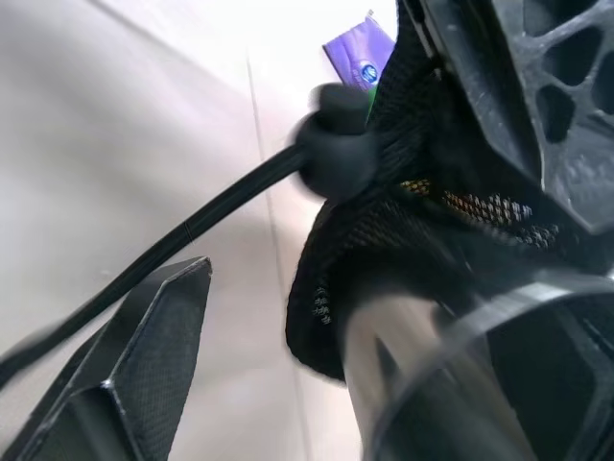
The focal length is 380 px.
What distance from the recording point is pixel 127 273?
0.318ft

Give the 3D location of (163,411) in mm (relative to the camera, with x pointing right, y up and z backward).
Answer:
(-25, -33, -68)

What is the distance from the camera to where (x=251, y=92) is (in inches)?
11.74

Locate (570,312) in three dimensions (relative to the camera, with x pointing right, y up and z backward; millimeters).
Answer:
(45, -14, -63)

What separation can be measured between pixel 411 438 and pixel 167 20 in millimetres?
269

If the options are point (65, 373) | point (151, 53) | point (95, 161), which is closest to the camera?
point (65, 373)

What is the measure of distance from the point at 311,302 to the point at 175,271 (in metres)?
0.04

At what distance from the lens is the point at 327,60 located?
505 mm

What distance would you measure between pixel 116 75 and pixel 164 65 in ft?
0.13

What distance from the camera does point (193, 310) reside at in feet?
0.28

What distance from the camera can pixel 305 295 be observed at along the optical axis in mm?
101

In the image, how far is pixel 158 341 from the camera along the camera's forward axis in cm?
6.8

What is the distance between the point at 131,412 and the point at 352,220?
0.187 feet

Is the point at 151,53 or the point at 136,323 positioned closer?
the point at 136,323

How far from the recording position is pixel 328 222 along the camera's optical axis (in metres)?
0.09

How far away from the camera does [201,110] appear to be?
233 mm

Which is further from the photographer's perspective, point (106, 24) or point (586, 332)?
point (106, 24)

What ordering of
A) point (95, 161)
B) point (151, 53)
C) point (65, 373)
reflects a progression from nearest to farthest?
point (65, 373), point (95, 161), point (151, 53)

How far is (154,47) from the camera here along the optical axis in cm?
22.0

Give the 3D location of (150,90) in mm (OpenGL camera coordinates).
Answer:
(-82, 75, -202)

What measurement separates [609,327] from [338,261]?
0.05 meters

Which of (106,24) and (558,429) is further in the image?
(106,24)
